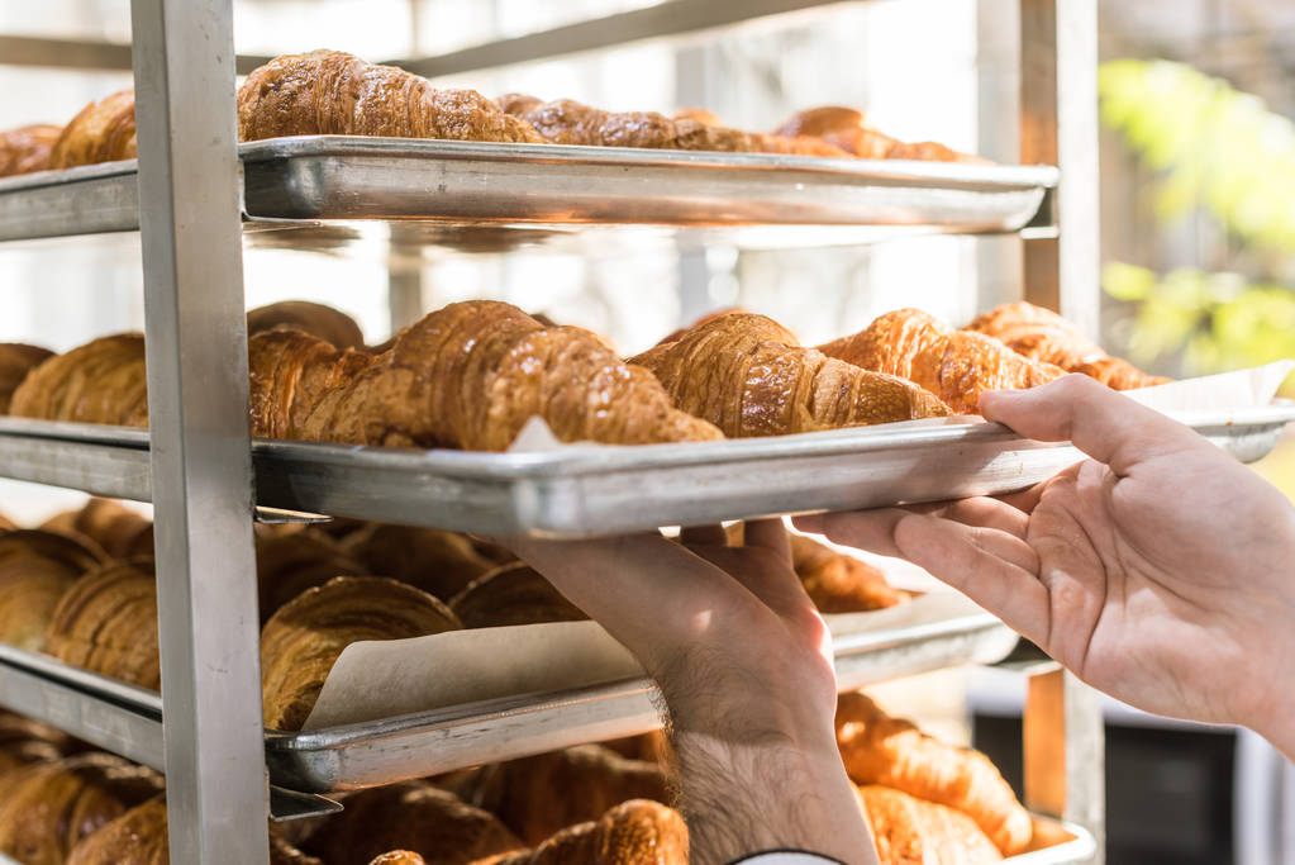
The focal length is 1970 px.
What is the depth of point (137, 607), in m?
0.844
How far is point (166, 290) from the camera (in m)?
0.633
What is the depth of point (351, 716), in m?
0.678
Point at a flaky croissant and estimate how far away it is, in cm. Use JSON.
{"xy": [493, 386], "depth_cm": 61.6}
